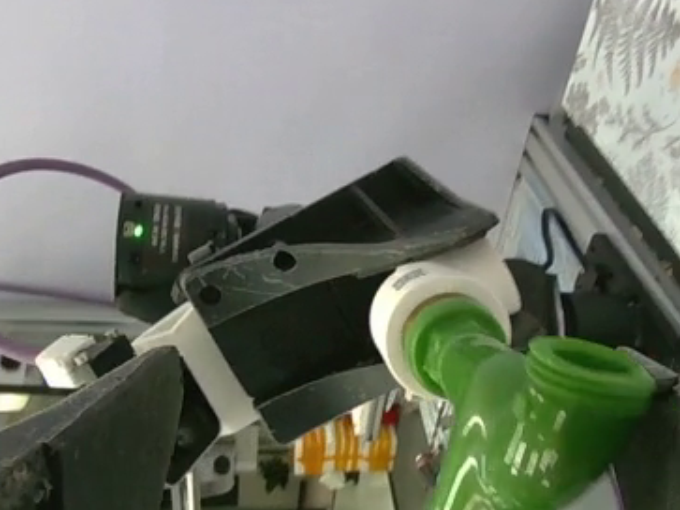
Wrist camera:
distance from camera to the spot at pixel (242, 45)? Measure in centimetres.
73.6 centimetres

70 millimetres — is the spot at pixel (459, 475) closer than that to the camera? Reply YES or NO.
NO

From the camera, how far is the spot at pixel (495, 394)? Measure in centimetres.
13.3 centimetres

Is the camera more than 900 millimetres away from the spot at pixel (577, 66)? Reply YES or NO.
NO

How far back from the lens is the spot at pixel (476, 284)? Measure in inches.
8.4 inches

